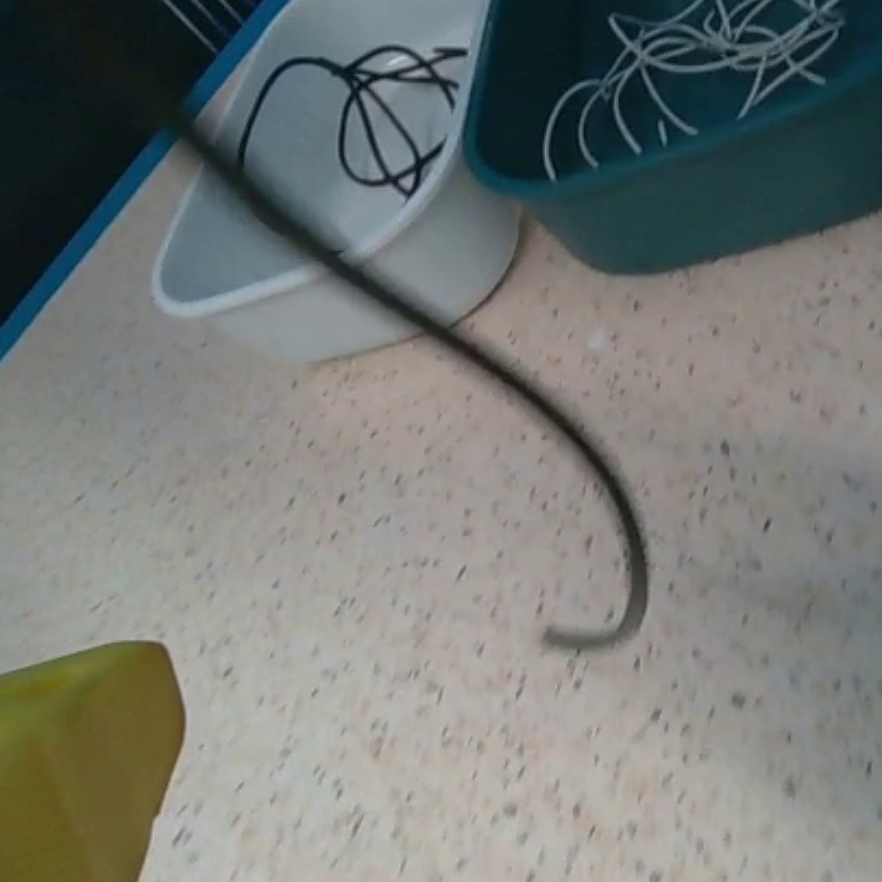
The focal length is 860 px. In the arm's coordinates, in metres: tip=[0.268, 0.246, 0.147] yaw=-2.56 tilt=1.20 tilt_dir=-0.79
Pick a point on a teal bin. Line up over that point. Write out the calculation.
Teal bin: pixel (739, 190)
Where the gripper would land: (860, 875)
Error right in the picture ≈ 0.012 m, ignoring height (the point only appears left of the landing spot because of the viewpoint)
Error up in the picture ≈ 0.175 m
Picture right, in the arm's axes = (cos(yaw), sin(yaw)) = (cos(-2.56), sin(-2.56)) = (-0.836, -0.549)
Picture up, in the arm's axes = (-sin(yaw), cos(yaw)) = (0.549, -0.836)
Move = error right × picture right + error up × picture up = 0.012 × (-0.836, -0.549) + 0.175 × (0.549, -0.836) = (0.086, -0.153) m
New position = tip + move = (0.268, 0.246) + (0.086, -0.153) = (0.354, 0.093) m
Distance to move = √(0.086² + (-0.153)²) = 0.176 m
Already lined up (within 0.02 m)? 0.176 ≥ 0.02, so no
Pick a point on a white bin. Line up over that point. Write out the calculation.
White bin: pixel (336, 305)
Where the gripper would land: (860, 875)
Error right in the picture ≈ -0.146 m
Error up in the picture ≈ 0.197 m
Picture right, in the arm's axes = (cos(yaw), sin(yaw)) = (cos(-2.56), sin(-2.56)) = (-0.836, -0.549)
Picture up, in the arm's axes = (-sin(yaw), cos(yaw)) = (0.549, -0.836)
Move = error right × picture right + error up × picture up = -0.146 × (-0.836, -0.549) + 0.197 × (0.549, -0.836) = (0.230, -0.085) m
New position = tip + move = (0.268, 0.246) + (0.230, -0.085) = (0.498, 0.161) m
Distance to move = √(0.230² + (-0.085)²) = 0.245 m
Already lined up (within 0.02 m)? 0.245 ≥ 0.02, so no
